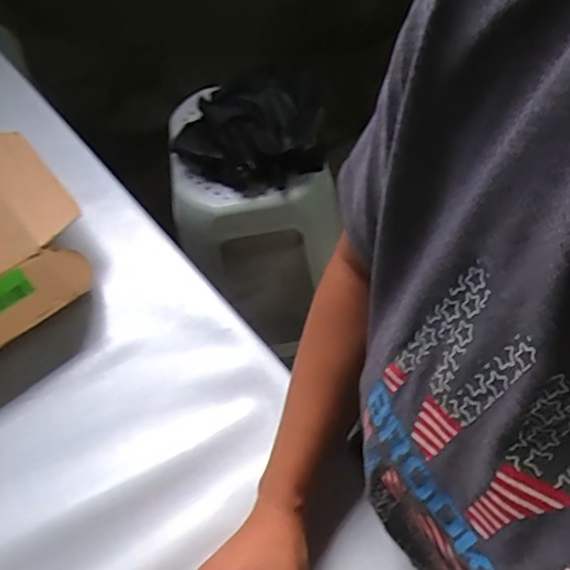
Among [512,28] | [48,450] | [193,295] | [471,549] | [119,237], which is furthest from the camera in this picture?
[119,237]

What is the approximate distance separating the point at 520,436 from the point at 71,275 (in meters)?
0.470

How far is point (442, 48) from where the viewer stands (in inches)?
9.09

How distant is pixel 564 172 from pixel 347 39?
159.3 cm

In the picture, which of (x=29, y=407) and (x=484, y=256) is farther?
(x=29, y=407)

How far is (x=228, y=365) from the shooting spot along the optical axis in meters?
0.534

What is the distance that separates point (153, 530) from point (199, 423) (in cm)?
9.7

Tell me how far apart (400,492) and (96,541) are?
0.892 ft

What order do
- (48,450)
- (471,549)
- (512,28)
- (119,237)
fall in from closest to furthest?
(512,28)
(471,549)
(48,450)
(119,237)

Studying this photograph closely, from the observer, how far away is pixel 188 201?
0.969 m

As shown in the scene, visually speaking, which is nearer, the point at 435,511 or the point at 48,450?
the point at 435,511

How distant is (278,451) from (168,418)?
12.6 cm

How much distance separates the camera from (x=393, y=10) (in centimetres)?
167.2

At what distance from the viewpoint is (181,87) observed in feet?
4.454

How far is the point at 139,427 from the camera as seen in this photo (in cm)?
50.6

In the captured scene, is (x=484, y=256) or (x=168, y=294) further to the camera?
(x=168, y=294)

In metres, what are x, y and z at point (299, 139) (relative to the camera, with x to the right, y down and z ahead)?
(0.023, -0.233, 0.898)

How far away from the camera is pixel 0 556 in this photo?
1.457 feet

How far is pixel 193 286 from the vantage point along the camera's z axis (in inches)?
22.96

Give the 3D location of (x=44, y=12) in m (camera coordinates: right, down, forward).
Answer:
(-0.389, -0.441, 0.907)

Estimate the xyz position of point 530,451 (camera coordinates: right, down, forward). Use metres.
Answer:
(0.097, 0.066, 0.222)

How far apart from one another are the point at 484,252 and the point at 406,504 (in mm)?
149

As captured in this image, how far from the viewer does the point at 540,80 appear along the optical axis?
205 mm
